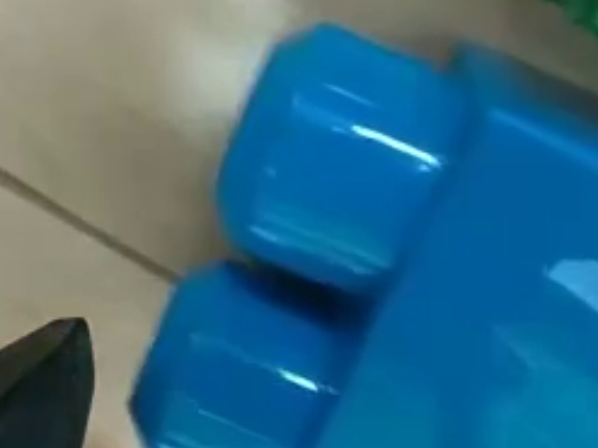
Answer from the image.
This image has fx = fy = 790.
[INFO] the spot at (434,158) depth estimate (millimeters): 75
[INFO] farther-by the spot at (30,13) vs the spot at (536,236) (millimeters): 30
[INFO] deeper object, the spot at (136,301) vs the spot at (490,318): spot at (136,301)
